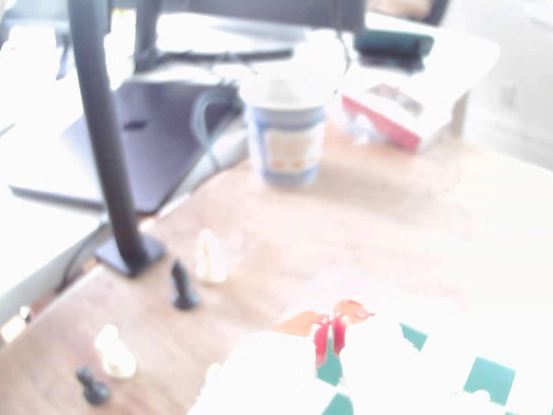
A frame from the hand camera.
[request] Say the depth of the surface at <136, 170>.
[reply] Its depth is about 47.5 centimeters.
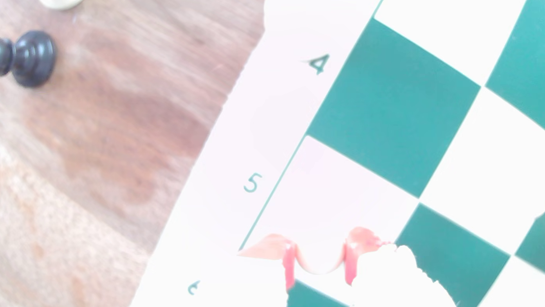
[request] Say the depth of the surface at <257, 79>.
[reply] Its depth is about 13.1 centimeters.
